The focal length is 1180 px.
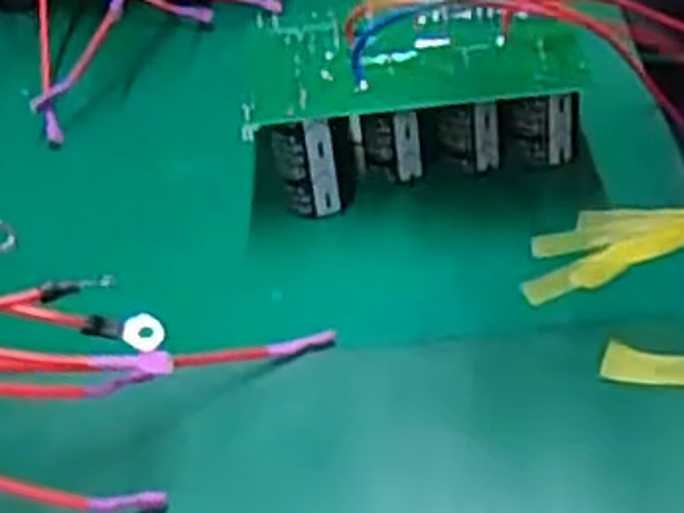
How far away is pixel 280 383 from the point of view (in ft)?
1.514

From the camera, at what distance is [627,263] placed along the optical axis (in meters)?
0.496

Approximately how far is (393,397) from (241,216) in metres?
0.152

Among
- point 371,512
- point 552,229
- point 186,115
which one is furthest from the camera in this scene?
point 186,115

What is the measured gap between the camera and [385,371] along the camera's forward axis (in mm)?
462

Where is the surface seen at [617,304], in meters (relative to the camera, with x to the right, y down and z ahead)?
(0.114, 0.020, 0.480)

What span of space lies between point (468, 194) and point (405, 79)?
0.065 m

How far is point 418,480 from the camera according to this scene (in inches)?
16.34

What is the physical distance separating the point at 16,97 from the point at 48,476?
298 mm

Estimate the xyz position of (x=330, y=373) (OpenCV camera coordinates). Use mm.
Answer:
(-4, 46, 464)

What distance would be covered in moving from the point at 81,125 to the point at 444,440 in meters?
0.307

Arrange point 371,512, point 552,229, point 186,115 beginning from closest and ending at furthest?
point 371,512, point 552,229, point 186,115

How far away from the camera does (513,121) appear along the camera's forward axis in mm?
555

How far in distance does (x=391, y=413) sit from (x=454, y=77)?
6.70 inches

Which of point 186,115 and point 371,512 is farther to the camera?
point 186,115

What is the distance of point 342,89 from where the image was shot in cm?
53.6

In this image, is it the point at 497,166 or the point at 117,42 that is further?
the point at 117,42

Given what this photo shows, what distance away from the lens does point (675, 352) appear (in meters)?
0.449

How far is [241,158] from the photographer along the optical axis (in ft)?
1.935

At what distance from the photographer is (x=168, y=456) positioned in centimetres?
43.5

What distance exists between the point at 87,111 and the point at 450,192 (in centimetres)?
21.2

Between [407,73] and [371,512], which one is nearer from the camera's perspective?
[371,512]

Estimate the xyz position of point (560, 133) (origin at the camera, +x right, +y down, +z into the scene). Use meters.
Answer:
(0.104, -0.059, 0.556)
